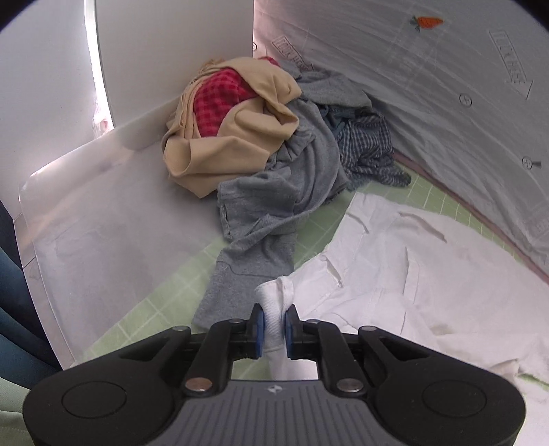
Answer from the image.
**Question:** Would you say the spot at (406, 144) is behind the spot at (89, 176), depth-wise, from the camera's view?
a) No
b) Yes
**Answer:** b

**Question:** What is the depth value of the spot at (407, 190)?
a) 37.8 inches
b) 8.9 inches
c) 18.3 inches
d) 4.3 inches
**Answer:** c

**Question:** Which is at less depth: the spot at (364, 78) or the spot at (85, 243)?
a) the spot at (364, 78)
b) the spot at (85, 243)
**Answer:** b

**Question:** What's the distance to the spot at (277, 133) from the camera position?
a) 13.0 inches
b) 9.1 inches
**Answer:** a

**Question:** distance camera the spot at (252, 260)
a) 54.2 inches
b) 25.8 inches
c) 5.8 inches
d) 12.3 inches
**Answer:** d

